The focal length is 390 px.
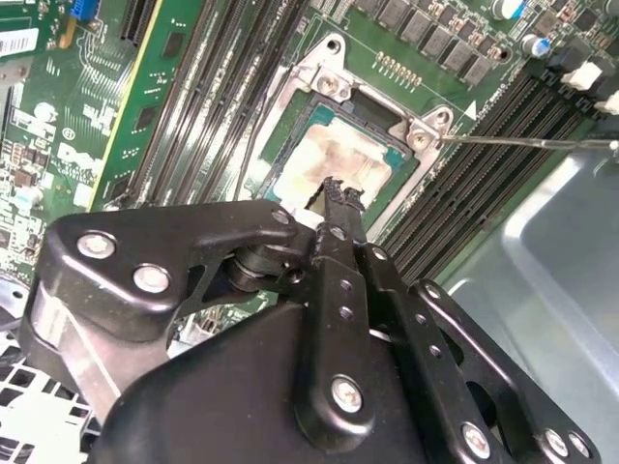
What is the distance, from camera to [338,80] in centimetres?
15.2

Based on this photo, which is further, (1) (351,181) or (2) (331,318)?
(1) (351,181)

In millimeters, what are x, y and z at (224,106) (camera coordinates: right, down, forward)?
(-35, -52, 160)

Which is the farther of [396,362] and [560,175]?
[560,175]

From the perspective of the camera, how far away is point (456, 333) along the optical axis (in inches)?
4.20

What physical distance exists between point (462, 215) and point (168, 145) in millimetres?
142

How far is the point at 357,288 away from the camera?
0.311 feet

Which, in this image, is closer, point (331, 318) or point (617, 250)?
point (331, 318)

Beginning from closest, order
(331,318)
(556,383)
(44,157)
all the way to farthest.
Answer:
1. (331,318)
2. (556,383)
3. (44,157)

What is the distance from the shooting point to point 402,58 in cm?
15.2

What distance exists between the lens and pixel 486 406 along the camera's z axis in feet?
0.322

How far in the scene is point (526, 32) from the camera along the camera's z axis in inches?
5.83

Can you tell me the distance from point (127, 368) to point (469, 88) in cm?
15.9

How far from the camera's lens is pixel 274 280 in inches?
4.38

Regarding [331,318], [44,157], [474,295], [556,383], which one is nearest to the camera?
[331,318]

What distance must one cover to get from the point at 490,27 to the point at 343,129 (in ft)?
0.222

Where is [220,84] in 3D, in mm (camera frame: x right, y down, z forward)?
(-35, -59, 155)

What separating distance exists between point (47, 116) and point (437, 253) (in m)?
0.193

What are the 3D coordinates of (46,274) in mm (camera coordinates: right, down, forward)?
(-44, 7, 64)

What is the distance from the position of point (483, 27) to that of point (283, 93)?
81mm

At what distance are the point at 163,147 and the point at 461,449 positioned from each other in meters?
0.155

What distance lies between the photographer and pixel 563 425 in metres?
0.087

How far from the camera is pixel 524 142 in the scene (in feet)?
0.410
